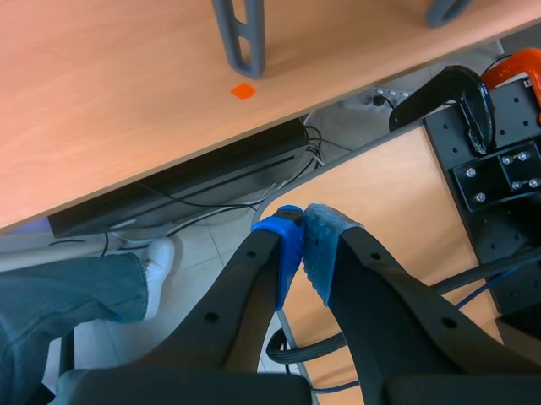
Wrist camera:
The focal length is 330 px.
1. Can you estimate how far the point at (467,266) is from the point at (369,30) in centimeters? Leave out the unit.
30.9
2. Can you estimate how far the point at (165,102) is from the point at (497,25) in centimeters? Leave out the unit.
42.7
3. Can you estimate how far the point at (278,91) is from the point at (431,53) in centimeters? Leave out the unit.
19.7
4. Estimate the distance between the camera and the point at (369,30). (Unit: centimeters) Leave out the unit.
40.8
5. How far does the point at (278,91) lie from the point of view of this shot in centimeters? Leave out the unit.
40.7
